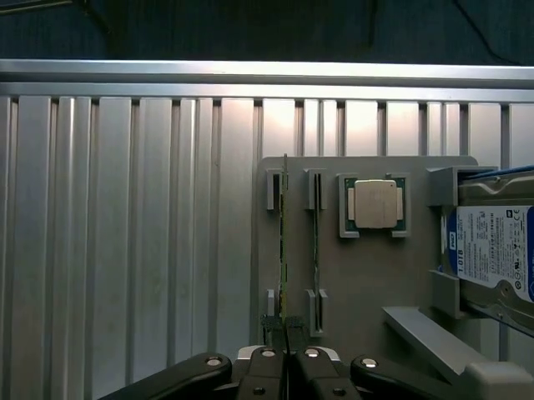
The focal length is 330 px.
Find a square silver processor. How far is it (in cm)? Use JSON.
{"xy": [377, 195], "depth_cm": 29.3}
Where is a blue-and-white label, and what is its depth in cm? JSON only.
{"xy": [490, 239], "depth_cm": 23.3}
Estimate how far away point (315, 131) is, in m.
0.316
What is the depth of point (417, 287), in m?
0.306
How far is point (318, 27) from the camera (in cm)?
117.5
